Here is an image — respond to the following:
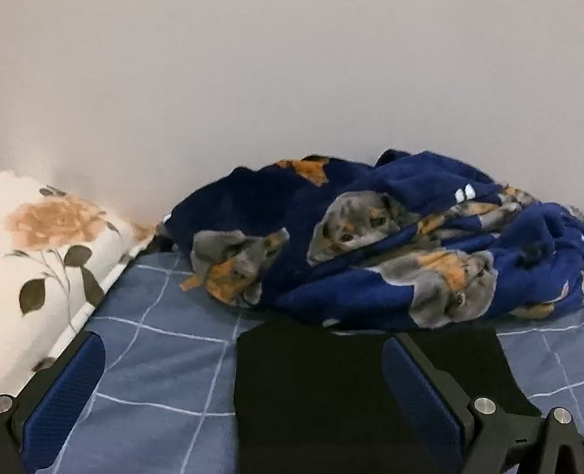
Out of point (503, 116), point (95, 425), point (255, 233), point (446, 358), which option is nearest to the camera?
point (95, 425)

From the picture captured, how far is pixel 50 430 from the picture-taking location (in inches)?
2.21

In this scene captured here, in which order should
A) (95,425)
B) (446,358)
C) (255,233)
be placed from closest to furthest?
(95,425) < (446,358) < (255,233)

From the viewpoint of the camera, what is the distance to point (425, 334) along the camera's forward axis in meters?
0.38

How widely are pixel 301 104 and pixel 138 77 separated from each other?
0.942 feet

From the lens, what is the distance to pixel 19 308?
296mm

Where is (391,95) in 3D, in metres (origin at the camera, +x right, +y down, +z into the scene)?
(0.173, -0.234, 0.497)

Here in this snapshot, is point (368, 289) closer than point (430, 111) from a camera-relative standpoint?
Yes

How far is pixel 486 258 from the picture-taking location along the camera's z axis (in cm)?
40.5

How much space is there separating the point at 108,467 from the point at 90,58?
2.081ft

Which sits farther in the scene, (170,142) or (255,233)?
(170,142)

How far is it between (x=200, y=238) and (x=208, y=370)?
183 millimetres

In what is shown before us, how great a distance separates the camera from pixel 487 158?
0.53 metres

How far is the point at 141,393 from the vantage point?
0.30 m

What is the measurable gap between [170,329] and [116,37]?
50.7 centimetres

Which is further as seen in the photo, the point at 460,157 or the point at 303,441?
the point at 460,157

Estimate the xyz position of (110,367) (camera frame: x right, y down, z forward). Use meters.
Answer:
(-0.212, 0.159, 0.326)

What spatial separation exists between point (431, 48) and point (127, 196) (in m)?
0.62

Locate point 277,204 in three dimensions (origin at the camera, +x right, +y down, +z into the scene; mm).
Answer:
(-19, -42, 426)

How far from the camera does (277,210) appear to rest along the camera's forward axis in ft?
1.38

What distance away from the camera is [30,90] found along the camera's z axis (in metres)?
0.46

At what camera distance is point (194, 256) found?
0.45 m

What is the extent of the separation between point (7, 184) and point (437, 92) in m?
0.82
